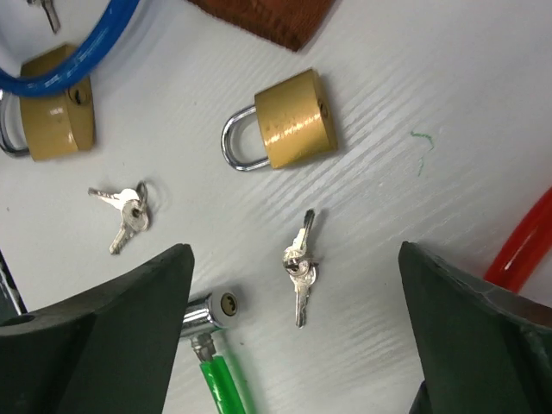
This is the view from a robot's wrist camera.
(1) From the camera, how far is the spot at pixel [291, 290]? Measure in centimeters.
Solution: roughly 18 cm
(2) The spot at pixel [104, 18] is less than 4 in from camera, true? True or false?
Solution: false
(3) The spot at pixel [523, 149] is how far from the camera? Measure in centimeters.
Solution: roughly 13 cm
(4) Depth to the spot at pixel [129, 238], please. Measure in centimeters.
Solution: roughly 24 cm
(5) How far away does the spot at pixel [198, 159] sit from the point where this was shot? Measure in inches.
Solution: roughly 8 in
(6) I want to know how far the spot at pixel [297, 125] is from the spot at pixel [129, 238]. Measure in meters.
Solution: roughly 0.14 m
